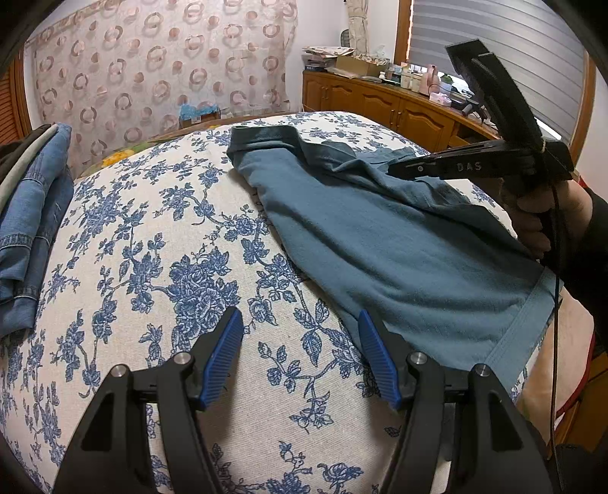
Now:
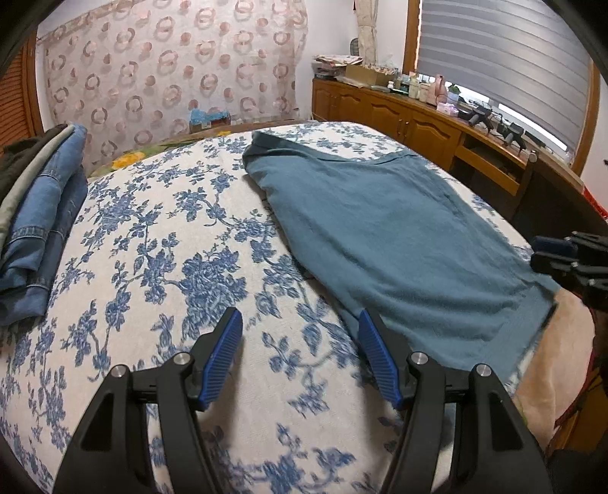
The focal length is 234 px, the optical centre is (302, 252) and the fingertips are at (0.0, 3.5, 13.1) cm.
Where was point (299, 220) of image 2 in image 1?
[292, 219]
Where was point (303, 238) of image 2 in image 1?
[298, 237]
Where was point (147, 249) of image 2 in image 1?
[133, 253]
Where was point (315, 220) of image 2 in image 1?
[309, 217]
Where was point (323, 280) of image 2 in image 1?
[321, 282]
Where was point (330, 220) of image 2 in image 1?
[325, 217]
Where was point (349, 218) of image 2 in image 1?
[345, 214]
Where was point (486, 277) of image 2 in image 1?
[491, 274]
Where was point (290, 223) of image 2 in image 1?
[283, 221]
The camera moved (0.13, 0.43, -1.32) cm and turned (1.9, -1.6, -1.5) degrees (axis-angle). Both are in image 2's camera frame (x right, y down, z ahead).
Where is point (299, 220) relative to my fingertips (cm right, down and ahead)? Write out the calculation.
Same point in image 1: (292, 219)
Lens distortion: small
With the camera's turn undone = (292, 219) rotated by (-1.9, 1.6, 1.5) degrees = (299, 227)
Disparity in y = 227 - 220 = 7 px, too small to triangulate
Depth by eye ~ 17.1 cm
Right of the camera = (x - centre x) * depth / focal length = (299 - 302) * 17.1 / 234 = -0.2 cm
Down from the camera = (y - centre y) * depth / focal length = (220 - 252) * 17.1 / 234 = -2.3 cm
From the fingertips = (right, down, depth) - fingertips = (-0.2, -2.3, 17.1) - (0.0, 3.5, 13.1) = (-0.2, -5.8, 4.0) cm
Would closing now pinch that exact spot? no
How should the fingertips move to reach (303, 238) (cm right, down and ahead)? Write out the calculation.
Same point in image 1: (298, 237)
Lens distortion: small
With the camera's turn undone = (298, 237) rotated by (-1.9, 1.6, 1.5) degrees = (305, 245)
Disparity in y = 245 - 238 = 7 px, too small to triangulate
Depth by eye ~ 16.3 cm
Right of the camera = (x - centre x) * depth / focal length = (303 - 302) * 16.3 / 234 = 0.1 cm
Down from the camera = (y - centre y) * depth / focal length = (238 - 252) * 16.3 / 234 = -1.0 cm
From the fingertips = (right, down, depth) - fingertips = (0.1, -1.0, 16.3) - (0.0, 3.5, 13.1) = (0.1, -4.5, 3.2) cm
Would closing now pinch that exact spot? no
